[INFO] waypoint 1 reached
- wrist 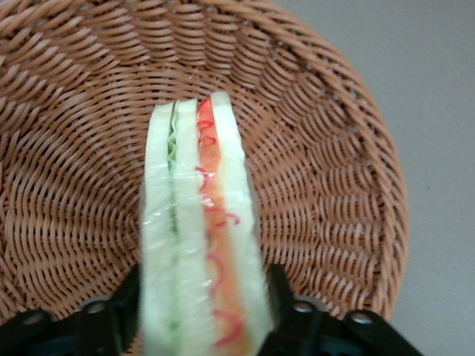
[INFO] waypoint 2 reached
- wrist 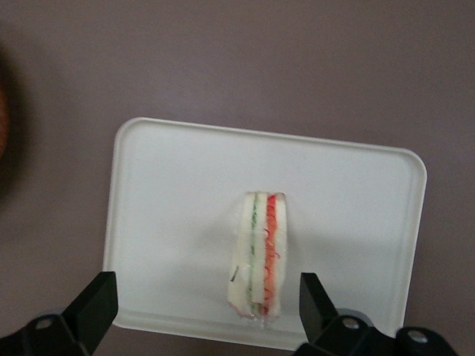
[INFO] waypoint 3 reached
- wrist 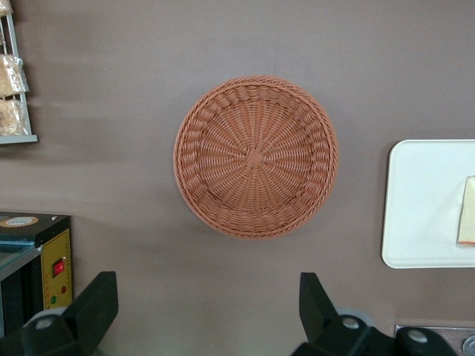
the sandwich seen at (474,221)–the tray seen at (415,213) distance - 12.1 centimeters
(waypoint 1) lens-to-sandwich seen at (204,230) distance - 13.9 centimeters
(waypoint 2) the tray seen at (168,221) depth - 38.9 centimeters
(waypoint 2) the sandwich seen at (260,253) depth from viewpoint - 36.1 centimeters
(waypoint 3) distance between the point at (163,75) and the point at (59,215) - 34.5 centimeters
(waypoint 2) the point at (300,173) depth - 38.3 centimeters
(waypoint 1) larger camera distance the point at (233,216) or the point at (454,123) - the point at (454,123)
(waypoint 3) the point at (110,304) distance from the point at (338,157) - 54.7 centimeters
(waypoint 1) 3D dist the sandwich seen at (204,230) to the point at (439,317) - 23.8 centimeters
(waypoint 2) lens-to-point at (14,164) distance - 38.9 centimeters
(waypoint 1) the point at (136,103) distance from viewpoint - 20.3 centimeters
